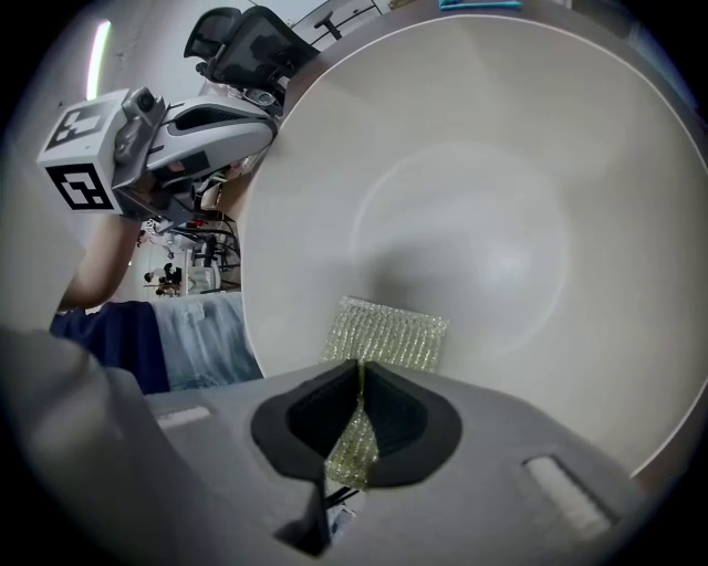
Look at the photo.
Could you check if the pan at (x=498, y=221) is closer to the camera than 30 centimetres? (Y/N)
Y.
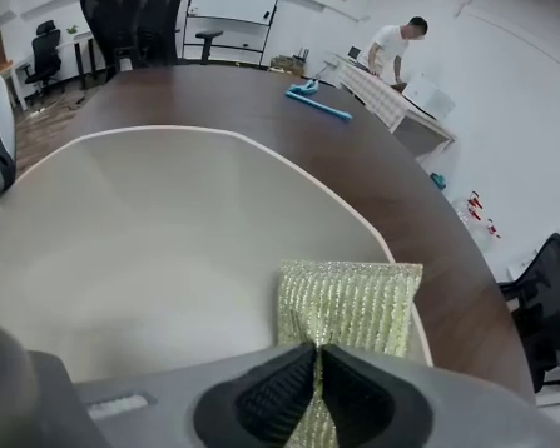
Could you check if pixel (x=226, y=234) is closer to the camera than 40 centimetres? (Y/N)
Y.
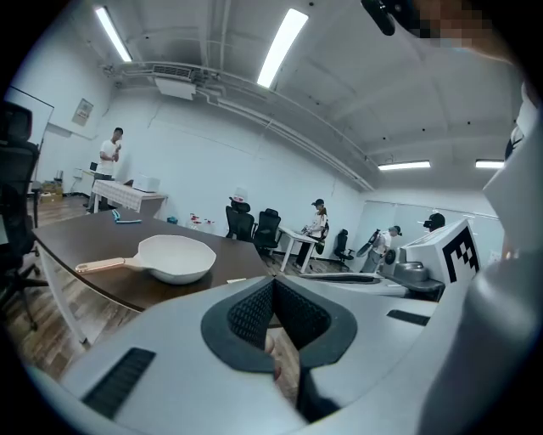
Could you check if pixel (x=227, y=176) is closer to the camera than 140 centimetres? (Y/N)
N.
